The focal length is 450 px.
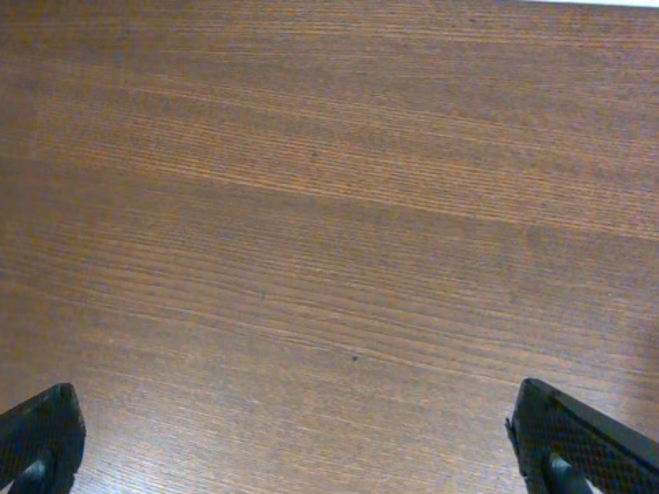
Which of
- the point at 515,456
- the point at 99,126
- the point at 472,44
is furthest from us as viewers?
the point at 99,126

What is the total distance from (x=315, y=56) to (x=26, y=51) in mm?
238

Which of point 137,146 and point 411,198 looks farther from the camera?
point 137,146

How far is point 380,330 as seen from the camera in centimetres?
30.4

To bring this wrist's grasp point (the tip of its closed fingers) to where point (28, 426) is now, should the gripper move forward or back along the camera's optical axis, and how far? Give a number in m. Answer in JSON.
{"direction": "back", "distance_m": 0.021}

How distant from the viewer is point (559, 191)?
30.0cm

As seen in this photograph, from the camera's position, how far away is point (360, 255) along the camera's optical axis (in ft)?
1.014

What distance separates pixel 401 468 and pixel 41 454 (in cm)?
26.4

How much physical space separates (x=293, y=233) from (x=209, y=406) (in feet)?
0.448

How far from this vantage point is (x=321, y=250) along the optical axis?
312 mm

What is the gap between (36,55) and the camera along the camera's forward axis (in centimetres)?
34.5

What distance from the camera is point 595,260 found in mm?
295

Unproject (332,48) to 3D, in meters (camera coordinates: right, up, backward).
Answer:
(0.002, 0.143, -0.322)

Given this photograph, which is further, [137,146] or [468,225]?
[137,146]

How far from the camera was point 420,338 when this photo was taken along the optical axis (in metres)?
0.301

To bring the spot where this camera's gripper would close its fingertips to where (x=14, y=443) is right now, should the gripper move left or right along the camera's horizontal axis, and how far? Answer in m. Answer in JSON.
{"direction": "left", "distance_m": 0.045}

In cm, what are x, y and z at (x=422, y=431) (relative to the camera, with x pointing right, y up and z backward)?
(6.1, -12.2, -29.7)

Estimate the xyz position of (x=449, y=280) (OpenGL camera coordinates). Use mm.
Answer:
(80, -22, -303)

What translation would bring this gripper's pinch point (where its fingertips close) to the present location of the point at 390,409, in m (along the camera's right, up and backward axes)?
(0.047, -0.075, -0.205)

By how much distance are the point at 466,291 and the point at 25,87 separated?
14.74 inches

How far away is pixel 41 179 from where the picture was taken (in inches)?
13.25

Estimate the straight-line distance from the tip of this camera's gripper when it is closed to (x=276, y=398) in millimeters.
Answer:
226

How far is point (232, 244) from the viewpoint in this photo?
1.043ft

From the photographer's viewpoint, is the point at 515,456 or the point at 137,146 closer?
the point at 515,456

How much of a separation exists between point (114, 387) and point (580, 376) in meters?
0.320

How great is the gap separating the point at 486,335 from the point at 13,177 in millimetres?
375

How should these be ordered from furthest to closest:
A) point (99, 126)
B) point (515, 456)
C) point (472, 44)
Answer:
point (99, 126)
point (472, 44)
point (515, 456)
